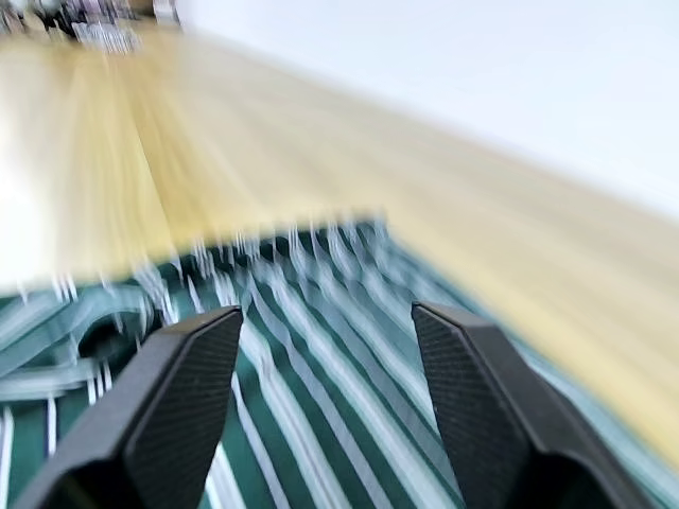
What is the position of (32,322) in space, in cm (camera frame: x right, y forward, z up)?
(-16.3, 16.9, -2.6)

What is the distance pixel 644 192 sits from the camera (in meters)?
0.421

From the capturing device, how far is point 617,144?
1.413 feet

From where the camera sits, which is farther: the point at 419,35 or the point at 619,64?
the point at 419,35

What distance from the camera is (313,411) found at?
160 mm

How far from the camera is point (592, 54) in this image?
1.391 ft

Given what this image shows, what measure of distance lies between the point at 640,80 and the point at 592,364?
1.376 ft

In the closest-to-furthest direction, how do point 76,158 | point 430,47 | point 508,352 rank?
point 508,352 → point 76,158 → point 430,47

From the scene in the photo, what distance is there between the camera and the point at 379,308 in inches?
8.47

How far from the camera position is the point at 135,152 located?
350 mm

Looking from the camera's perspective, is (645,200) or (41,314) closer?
(41,314)

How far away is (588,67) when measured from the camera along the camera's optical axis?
1.418 feet

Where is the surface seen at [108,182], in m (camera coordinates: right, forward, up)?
(-0.211, 0.295, 0.083)

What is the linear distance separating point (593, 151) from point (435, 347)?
539 millimetres

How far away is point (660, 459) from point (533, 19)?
55.7 cm

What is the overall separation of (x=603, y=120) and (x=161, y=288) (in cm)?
57.2

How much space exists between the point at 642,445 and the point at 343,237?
0.716 ft

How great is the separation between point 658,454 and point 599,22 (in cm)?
51.4

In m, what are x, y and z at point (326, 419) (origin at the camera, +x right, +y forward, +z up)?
(-0.006, 0.158, -0.072)

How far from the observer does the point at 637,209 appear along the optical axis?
15.21 inches

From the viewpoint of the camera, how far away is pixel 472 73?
0.542 meters

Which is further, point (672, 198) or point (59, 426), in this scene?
point (672, 198)

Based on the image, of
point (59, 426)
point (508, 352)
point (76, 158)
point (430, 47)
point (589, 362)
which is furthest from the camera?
point (430, 47)
